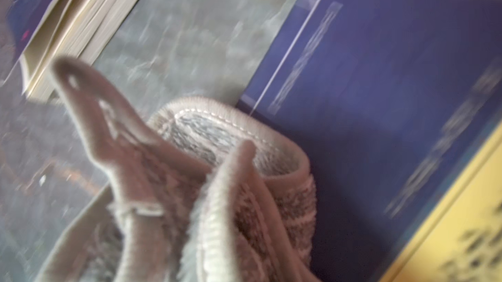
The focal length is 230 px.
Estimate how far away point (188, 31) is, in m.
0.154
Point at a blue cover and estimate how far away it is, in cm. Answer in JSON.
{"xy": [380, 55], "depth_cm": 9.3}
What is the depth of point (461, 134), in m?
0.077
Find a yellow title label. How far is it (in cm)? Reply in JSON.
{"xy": [483, 271], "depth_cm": 7.1}
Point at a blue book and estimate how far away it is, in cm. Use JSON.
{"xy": [421, 87], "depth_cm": 8.5}
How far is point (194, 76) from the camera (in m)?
0.146
